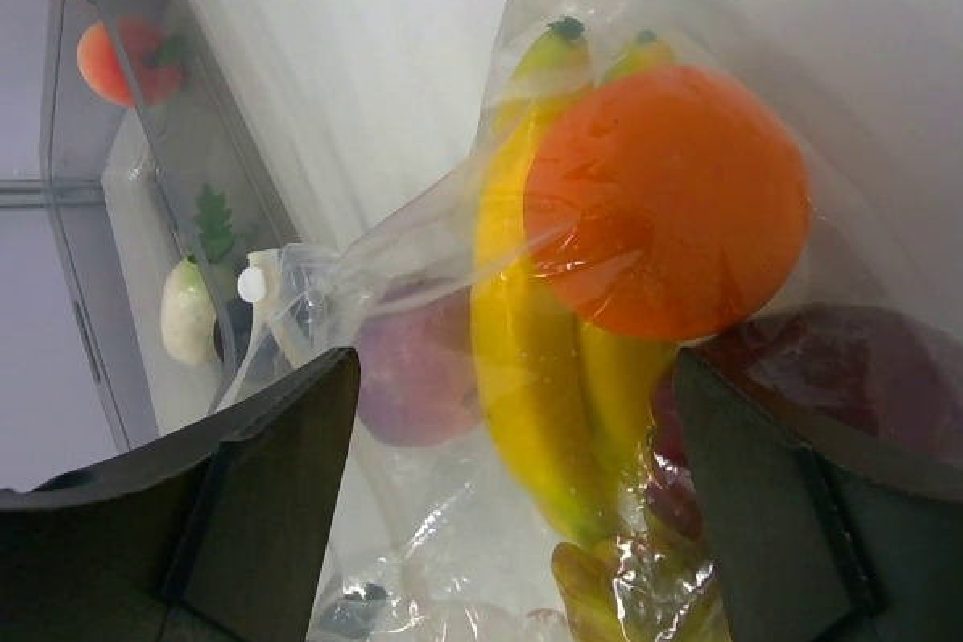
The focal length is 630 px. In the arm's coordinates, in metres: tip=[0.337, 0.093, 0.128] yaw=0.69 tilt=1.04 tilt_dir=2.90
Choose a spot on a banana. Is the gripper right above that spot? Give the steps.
Banana: pixel (624, 372)
Spot straight below the gripper: (743, 307)
Offset right in the image ≈ 0.006 m, ignoring height (the point only appears left of the landing spot because of the viewpoint)
Offset up in the image ≈ -0.008 m
Image right, in the arm's axes = (cos(yaw), sin(yaw)) = (cos(0.69), sin(0.69)) = (0.771, 0.637)
Image up, in the arm's axes = (-sin(yaw), cos(yaw)) = (-0.637, 0.771)
Move = offset right × image right + offset up × image up = 0.006 × (0.771, 0.637) + (-0.008) × (-0.637, 0.771) = (0.010, -0.002) m
New position = tip + move = (0.337, 0.093) + (0.010, -0.002) = (0.347, 0.091) m
Length of the move = √(0.010² + (-0.002)²) = 0.010 m
Lined up (within 0.02 m)? 0.010 < 0.02, so yes
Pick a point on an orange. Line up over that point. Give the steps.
Orange: pixel (667, 198)
Spot straight below the gripper: (743, 307)
Offset right in the image ≈ 0.017 m, ignoring height (the point only appears left of the landing spot because of the viewpoint)
Offset up in the image ≈ 0.038 m
Image right, in the arm's axes = (cos(yaw), sin(yaw)) = (cos(0.69), sin(0.69)) = (0.771, 0.637)
Image up, in the arm's axes = (-sin(yaw), cos(yaw)) = (-0.637, 0.771)
Move = offset right × image right + offset up × image up = 0.017 × (0.771, 0.637) + 0.038 × (-0.637, 0.771) = (-0.011, 0.040) m
New position = tip + move = (0.337, 0.093) + (-0.011, 0.040) = (0.326, 0.133) m
Length of the move = √((-0.011)² + 0.040²) = 0.041 m
Lined up to begin with (within 0.02 m)? 0.041 ≥ 0.02, so no
